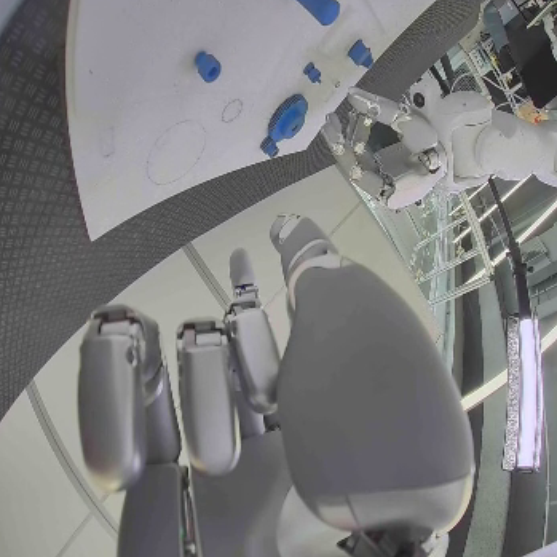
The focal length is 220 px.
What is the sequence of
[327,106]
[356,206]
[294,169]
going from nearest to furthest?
[327,106], [294,169], [356,206]

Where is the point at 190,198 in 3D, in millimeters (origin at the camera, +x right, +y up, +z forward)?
(-117, 86, 269)

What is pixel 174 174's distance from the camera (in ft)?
0.677

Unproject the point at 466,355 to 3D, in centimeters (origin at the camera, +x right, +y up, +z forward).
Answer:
(223.9, -69.9, 185.8)

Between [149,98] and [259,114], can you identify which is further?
[259,114]

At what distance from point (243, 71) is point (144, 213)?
15.8 centimetres

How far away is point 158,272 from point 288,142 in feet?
2.994

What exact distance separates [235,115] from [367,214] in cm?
108.8

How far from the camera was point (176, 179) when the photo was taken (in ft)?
0.704

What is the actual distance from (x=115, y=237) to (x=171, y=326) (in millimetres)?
856

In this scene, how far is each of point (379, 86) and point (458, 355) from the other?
2667 mm

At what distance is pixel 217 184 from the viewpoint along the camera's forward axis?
0.296 m

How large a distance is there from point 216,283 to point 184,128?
3.281 feet

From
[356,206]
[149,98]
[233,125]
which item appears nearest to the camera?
[149,98]

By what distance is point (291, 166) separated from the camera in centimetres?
46.2

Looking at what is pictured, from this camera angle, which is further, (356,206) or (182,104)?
(356,206)

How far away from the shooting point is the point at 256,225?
3.842ft

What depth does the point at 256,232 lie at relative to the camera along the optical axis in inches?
46.05

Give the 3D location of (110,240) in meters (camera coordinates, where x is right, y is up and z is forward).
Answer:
(-0.186, 0.037, 0.198)

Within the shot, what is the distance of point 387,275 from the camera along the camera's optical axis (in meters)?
1.118

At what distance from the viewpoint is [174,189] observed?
22.5 cm

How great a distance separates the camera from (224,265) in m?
1.147

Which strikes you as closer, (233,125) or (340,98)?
(233,125)
